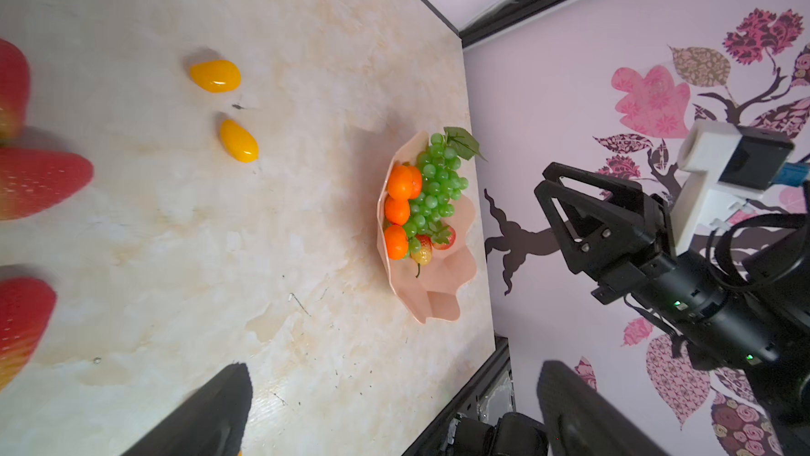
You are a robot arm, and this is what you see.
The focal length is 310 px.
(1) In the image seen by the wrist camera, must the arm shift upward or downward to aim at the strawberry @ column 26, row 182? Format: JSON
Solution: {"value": "up"}
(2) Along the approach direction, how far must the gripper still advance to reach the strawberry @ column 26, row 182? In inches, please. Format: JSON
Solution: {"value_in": 3.3}
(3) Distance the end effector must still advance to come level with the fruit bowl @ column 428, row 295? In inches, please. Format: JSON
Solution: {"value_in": 11.4}
